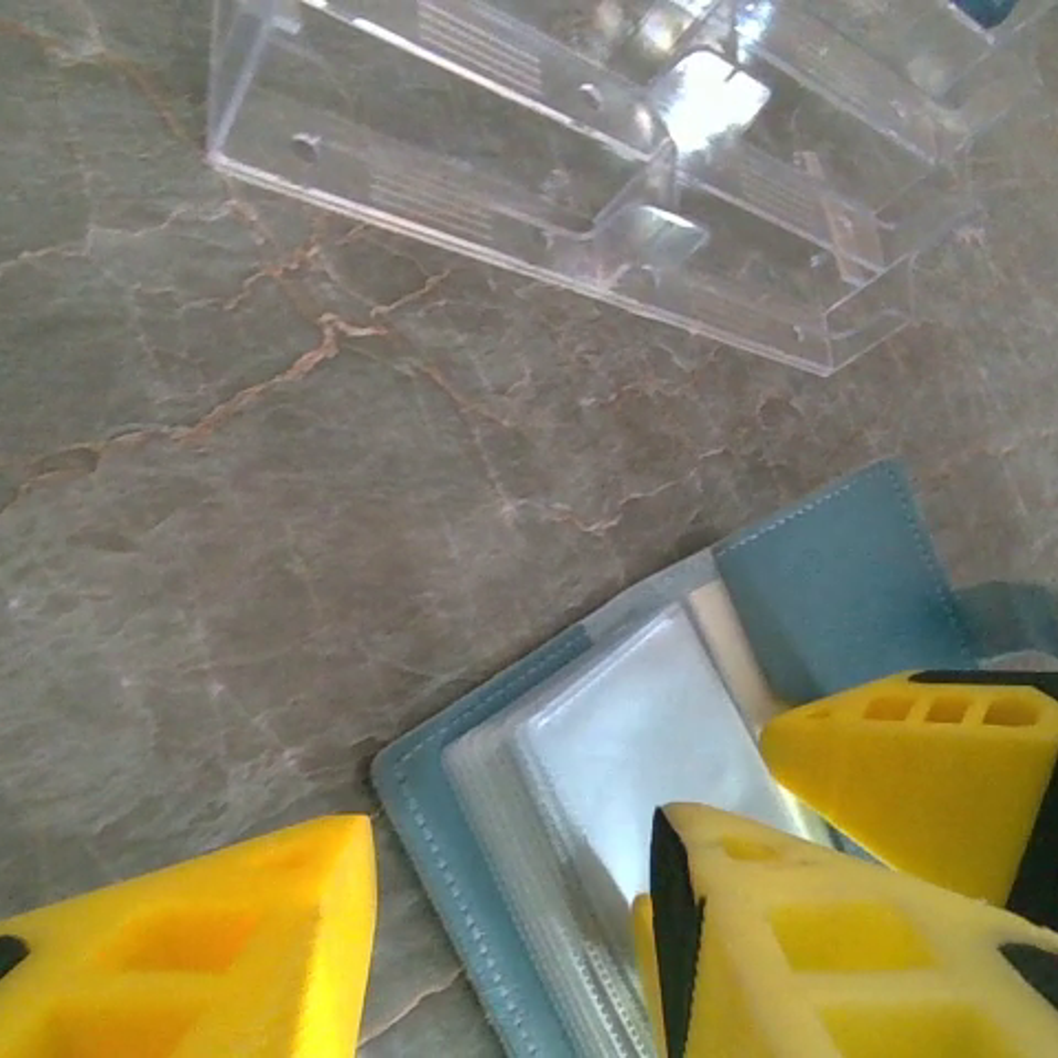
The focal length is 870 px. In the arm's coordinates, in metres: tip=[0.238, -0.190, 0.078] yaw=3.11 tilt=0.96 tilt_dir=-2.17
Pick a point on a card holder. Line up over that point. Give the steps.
Card holder: at (832, 607)
Spot straight below the gripper: (273, 838)
Error right in the image ≈ 0.142 m
Error up in the image ≈ 0.055 m
Image right, in the arm's axes = (cos(yaw), sin(yaw)) = (cos(3.11), sin(3.11)) = (-1.000, 0.032)
Image up, in the arm's axes = (-sin(yaw), cos(yaw)) = (-0.032, -1.000)
Move = error right · image right + error up · image up = 0.142 · (-1.000, 0.032) + 0.055 · (-0.032, -1.000) = (-0.144, -0.050) m
Goal = tip + move = (0.238, -0.190) + (-0.144, -0.050) = (0.094, -0.240) m
Length of the move = √((-0.144)² + (-0.050)²) = 0.152 m
Lined up before the move (within 0.02 m)? 0.152 ≥ 0.02, so no
